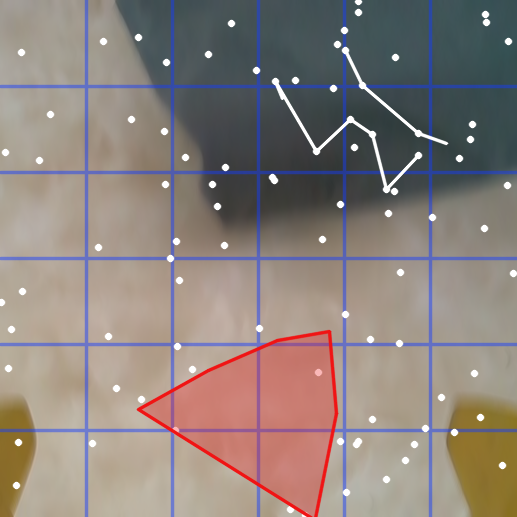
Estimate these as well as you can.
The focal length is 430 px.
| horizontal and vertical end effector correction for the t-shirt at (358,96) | right 60 mm and up 55 mm |
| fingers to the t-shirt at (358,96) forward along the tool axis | 161 mm |
